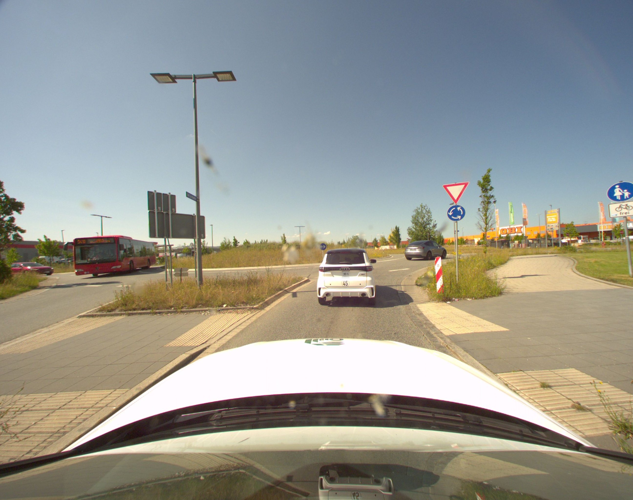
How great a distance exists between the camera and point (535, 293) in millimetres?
6238

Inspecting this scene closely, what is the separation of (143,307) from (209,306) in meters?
1.69

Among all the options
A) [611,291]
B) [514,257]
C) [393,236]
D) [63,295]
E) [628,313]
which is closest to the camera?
[628,313]

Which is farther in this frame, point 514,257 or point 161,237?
point 514,257

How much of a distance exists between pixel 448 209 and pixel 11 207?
21.1m

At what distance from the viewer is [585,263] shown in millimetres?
10668

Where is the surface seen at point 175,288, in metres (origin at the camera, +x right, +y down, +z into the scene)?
(-4.48, 1.23, 7.31)

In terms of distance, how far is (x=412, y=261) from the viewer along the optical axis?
18.1 metres

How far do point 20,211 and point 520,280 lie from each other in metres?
23.6

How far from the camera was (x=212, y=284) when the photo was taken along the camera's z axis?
23.6ft

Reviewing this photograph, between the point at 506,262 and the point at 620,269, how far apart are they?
5.46m

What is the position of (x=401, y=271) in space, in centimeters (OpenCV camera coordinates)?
(421, 116, 1235)

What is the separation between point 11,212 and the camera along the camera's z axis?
1229cm

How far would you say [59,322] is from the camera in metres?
5.47

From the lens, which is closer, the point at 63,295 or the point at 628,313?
the point at 628,313

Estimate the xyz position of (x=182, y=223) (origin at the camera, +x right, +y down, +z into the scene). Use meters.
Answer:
(-5.06, -0.90, 8.64)

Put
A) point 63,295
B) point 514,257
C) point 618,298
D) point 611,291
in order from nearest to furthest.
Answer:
1. point 618,298
2. point 611,291
3. point 63,295
4. point 514,257

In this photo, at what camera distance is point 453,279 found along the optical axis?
25.9 ft

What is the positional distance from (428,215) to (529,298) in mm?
53305

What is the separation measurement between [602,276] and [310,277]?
9980 millimetres

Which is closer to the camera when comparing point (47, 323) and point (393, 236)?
point (47, 323)

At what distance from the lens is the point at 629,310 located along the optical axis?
4453 millimetres

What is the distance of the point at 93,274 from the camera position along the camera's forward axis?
1781 cm
